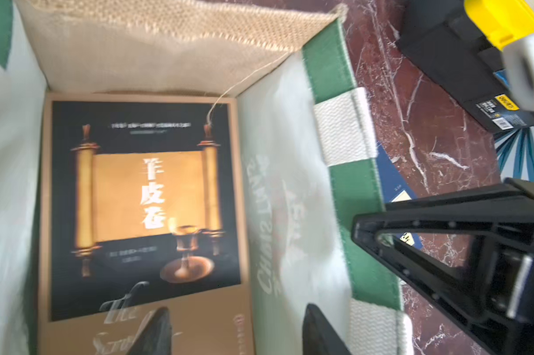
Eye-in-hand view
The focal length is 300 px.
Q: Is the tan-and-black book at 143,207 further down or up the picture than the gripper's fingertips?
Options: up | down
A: up
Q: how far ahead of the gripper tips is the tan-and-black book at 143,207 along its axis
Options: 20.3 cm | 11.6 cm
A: 11.6 cm
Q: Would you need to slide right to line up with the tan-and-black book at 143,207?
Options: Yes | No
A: No
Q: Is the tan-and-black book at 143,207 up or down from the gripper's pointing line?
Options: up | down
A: down
